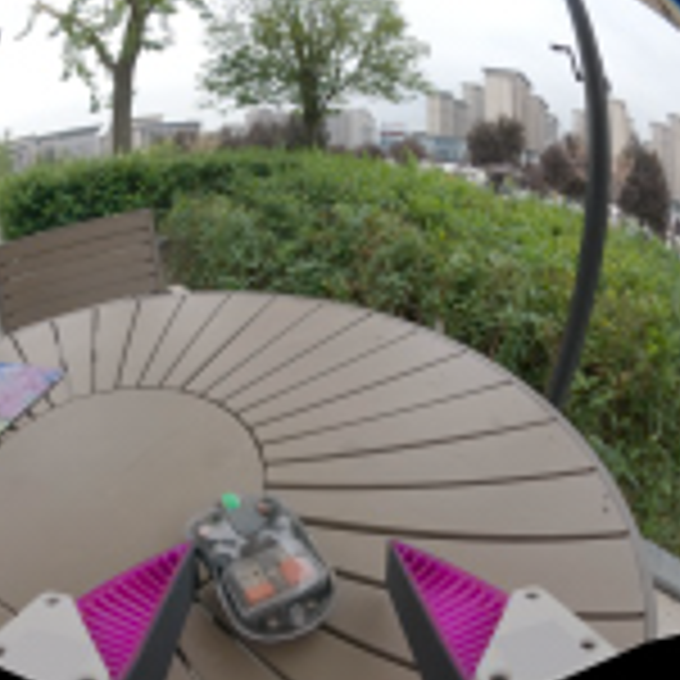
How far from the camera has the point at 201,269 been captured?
267.4 cm

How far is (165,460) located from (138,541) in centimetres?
7.9

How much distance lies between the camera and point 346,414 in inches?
13.29

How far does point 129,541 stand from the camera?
7.68 inches

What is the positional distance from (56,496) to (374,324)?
420 mm

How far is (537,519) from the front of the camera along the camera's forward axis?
0.236m

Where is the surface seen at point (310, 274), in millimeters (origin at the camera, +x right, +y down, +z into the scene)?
(-161, -378, 2239)

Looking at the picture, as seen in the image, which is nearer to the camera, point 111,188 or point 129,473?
point 129,473

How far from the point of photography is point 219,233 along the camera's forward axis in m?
2.511

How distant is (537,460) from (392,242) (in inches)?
69.15

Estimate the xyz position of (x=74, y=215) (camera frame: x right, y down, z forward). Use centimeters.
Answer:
(-220.9, -117.5, 273.5)

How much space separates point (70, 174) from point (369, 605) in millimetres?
3685

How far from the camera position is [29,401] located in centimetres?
31.1

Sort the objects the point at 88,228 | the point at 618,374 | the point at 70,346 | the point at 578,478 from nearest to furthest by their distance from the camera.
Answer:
the point at 578,478 → the point at 70,346 → the point at 88,228 → the point at 618,374

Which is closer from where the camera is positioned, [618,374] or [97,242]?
[97,242]

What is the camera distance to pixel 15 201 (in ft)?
7.460

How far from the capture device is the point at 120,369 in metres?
0.382

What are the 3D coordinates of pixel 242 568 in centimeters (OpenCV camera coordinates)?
(-4.4, 10.7, 16.1)

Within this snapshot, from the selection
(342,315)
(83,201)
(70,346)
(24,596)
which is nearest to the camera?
(24,596)

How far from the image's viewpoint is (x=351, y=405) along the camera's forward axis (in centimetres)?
35.2

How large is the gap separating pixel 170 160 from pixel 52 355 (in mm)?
3603

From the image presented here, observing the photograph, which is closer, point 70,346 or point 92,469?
point 92,469

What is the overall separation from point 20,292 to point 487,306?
162.8cm
